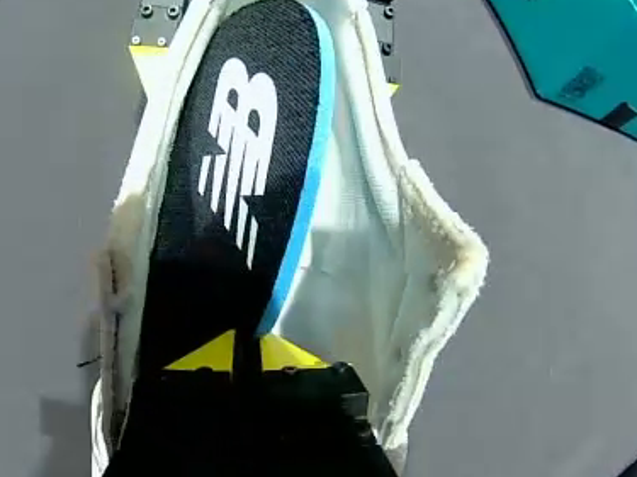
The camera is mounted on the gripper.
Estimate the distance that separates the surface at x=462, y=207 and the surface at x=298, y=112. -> Roughly 151mm in a straight line.
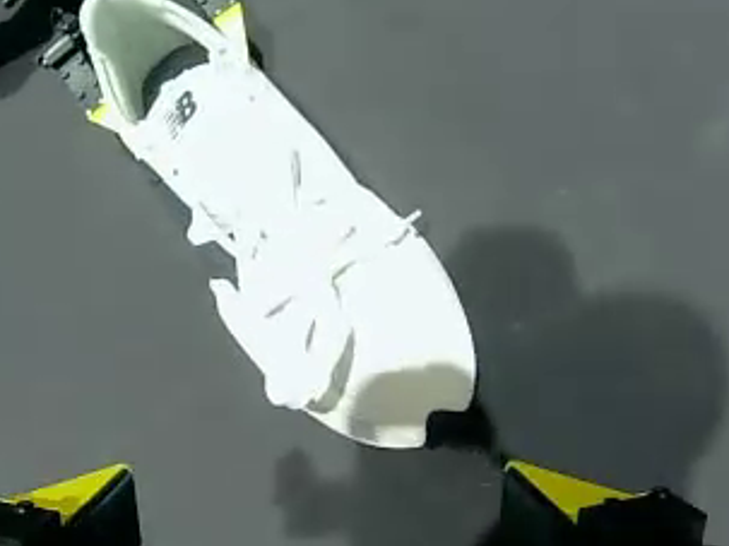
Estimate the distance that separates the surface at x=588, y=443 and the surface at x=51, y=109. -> Roughly 466mm in a straight line.
